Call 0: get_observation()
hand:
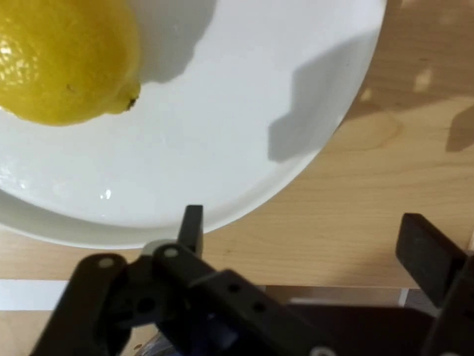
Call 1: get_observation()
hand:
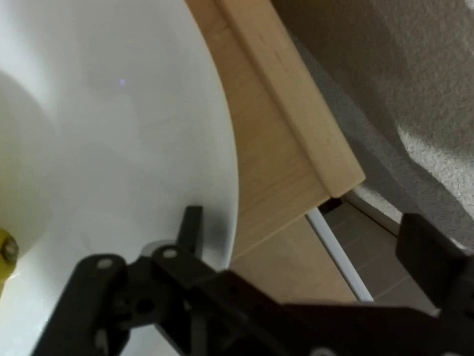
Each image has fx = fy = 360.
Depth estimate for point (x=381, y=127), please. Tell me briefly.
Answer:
Its depth is about 392 mm.
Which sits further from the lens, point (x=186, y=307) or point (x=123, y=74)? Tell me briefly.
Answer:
That would be point (x=123, y=74).
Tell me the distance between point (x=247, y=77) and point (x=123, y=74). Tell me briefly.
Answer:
About 50 mm, straight-line.
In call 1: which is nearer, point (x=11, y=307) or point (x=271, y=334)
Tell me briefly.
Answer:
Point (x=271, y=334) is closest.
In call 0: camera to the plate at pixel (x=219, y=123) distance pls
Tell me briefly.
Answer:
It's roughly 199 mm from the lens.
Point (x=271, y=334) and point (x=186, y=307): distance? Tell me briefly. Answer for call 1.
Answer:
Best guess: 32 mm.
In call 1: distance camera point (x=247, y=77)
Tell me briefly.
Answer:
153 mm or so.
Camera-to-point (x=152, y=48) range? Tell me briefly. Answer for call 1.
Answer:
Estimated at 133 mm.
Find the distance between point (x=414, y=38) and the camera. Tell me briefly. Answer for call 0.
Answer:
It's roughly 192 mm from the lens.
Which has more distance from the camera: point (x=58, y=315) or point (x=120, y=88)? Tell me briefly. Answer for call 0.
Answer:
point (x=120, y=88)
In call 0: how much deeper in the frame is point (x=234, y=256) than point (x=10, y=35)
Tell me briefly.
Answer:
Roughly 122 mm.
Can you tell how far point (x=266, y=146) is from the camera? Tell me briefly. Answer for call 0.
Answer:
Somewhere near 205 mm.
